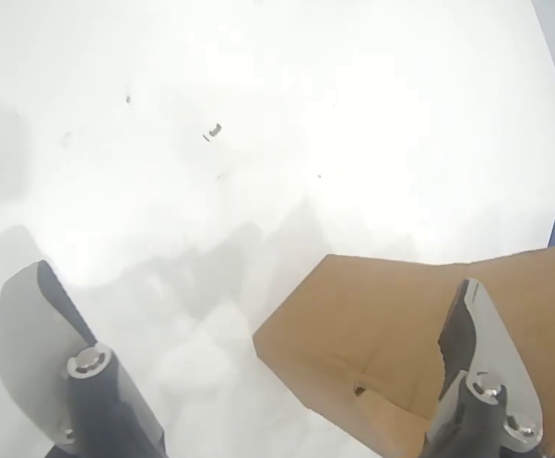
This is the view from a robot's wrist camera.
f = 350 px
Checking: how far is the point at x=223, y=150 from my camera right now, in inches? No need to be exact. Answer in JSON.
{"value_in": 8}

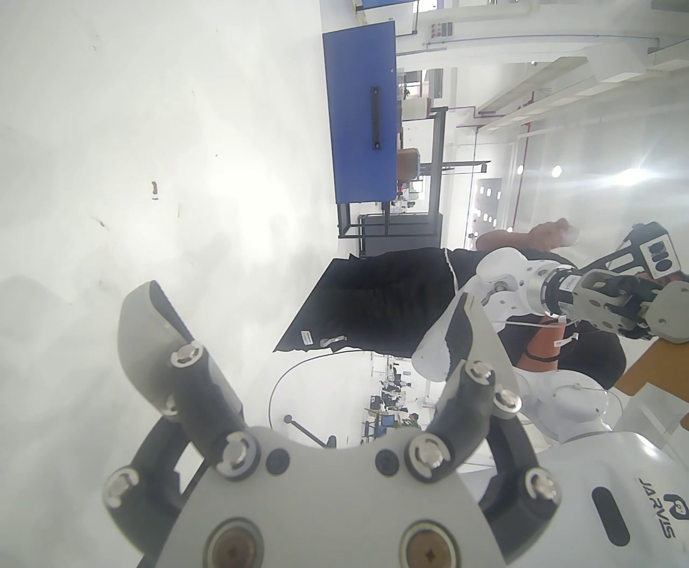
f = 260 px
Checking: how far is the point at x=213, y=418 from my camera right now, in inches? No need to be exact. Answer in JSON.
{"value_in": 3}

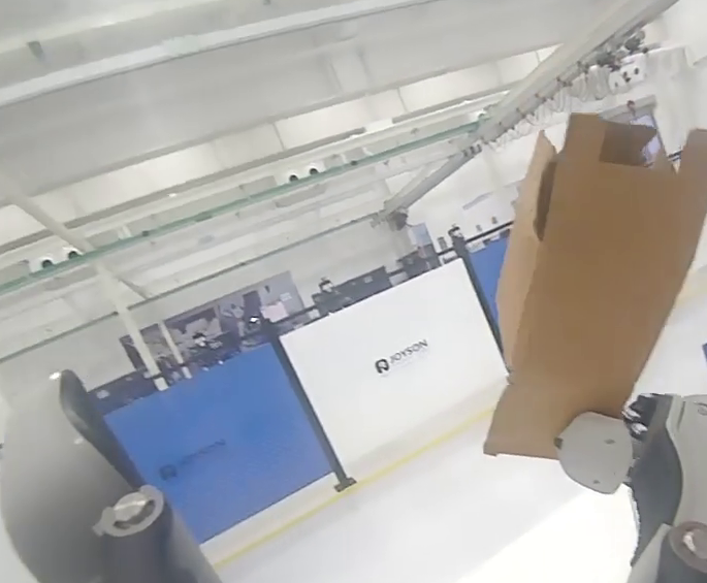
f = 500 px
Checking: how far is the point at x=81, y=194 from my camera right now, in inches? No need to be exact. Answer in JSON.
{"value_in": 217}

